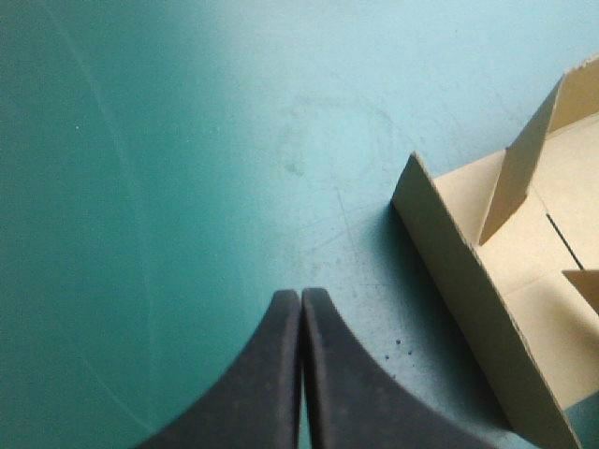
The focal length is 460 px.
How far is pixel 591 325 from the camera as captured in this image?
1.065 ft

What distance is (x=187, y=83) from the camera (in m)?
0.38

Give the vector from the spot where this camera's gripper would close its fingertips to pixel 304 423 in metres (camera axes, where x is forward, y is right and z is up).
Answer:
(0.170, 0.004, -0.107)

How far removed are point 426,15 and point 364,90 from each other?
9.4cm

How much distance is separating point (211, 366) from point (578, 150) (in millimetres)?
318

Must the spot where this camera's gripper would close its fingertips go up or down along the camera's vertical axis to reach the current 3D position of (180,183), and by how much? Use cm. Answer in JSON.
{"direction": "up", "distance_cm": 4.5}

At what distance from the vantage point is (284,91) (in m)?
0.38

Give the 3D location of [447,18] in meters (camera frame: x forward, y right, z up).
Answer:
(0.403, 0.131, 0.159)

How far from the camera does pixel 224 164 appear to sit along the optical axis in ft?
1.17

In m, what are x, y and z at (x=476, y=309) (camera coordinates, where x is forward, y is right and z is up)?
(0.282, 0.109, -0.065)

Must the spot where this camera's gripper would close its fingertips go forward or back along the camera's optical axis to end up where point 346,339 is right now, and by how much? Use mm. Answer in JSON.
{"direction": "back", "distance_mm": 30}

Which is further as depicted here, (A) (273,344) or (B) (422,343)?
(B) (422,343)

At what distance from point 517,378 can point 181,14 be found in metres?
0.37

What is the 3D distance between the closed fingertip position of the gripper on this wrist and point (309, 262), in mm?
217

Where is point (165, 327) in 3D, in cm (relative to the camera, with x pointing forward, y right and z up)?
(32.0, -9.0, -8.7)

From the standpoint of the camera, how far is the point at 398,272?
336 mm

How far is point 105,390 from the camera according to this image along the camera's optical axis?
1.010 ft

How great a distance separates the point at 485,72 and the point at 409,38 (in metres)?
0.07

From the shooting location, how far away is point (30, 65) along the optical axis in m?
0.38

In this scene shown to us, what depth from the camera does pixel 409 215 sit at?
1.072ft

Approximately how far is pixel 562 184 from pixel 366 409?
1.140ft

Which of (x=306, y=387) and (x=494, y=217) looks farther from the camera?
(x=494, y=217)

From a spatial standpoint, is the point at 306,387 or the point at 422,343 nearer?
the point at 306,387

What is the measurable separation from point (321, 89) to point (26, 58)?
0.24 metres

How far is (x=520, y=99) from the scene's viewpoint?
0.38m
